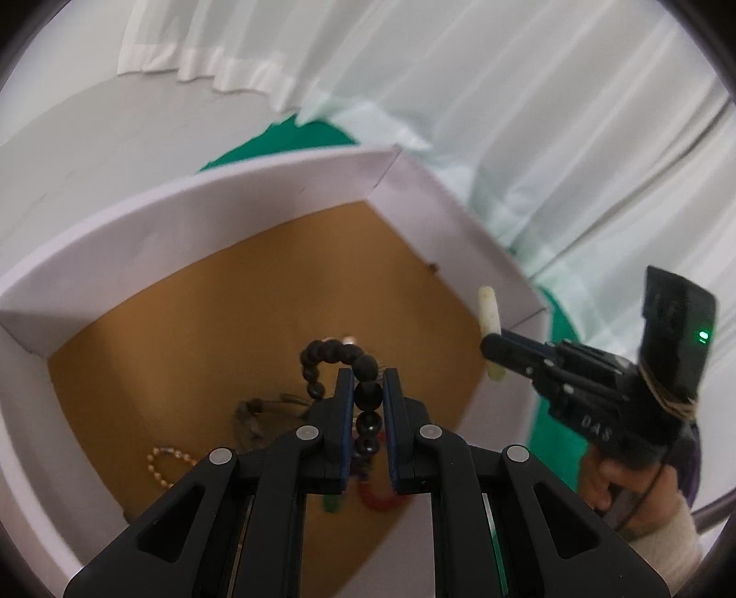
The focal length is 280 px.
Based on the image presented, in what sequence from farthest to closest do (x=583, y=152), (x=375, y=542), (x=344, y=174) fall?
(x=583, y=152)
(x=344, y=174)
(x=375, y=542)

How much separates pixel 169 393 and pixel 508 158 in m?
0.575

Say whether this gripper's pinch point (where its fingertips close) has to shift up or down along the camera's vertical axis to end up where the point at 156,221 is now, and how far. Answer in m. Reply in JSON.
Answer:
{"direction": "up", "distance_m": 0.090}

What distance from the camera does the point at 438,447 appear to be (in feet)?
0.225

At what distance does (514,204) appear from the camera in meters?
0.456

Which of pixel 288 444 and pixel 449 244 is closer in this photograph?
pixel 288 444

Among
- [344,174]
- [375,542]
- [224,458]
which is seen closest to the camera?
[224,458]

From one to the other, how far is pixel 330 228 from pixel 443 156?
0.303 m

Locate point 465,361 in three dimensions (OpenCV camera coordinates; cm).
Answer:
(12.2, 6.9, 32.4)

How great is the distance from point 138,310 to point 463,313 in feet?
1.214

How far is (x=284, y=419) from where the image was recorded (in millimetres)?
190

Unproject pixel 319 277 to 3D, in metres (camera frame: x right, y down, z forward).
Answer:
(-0.045, -0.027, 0.283)

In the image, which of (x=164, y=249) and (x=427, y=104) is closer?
(x=164, y=249)

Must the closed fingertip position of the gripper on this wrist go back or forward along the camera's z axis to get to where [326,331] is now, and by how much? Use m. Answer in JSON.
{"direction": "forward", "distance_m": 0.125}

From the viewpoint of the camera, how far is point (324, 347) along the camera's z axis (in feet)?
0.428

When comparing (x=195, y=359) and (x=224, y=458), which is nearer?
(x=224, y=458)

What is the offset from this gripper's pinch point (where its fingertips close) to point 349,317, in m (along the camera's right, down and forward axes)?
(-0.015, -0.022, 0.146)

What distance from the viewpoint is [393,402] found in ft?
0.302

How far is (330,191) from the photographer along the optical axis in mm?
305

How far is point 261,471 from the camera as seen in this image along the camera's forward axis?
0.211ft

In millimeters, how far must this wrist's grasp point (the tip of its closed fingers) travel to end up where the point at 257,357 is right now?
117

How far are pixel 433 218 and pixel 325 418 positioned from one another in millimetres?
320

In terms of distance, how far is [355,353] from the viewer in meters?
0.126

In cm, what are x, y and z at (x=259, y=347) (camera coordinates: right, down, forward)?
(-8.5, 3.5, 21.6)

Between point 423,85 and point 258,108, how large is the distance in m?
0.317

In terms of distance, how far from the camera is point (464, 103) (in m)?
0.378
